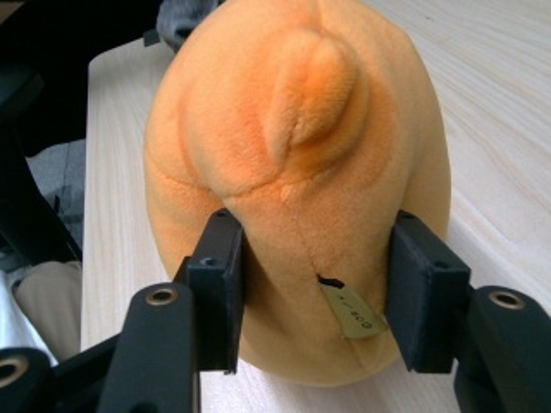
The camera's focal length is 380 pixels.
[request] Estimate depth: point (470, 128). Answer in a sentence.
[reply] In camera coordinates, point (470, 128) has a depth of 248 mm.
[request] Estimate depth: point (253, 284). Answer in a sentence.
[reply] In camera coordinates, point (253, 284) has a depth of 92 mm.
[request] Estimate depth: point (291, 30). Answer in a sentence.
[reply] In camera coordinates, point (291, 30) has a depth of 79 mm.
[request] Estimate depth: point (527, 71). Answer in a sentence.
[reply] In camera coordinates, point (527, 71) has a depth of 274 mm.
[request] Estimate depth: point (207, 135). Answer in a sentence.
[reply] In camera coordinates, point (207, 135) has a depth of 83 mm.
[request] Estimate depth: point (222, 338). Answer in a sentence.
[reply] In camera coordinates, point (222, 338) has a depth of 75 mm.
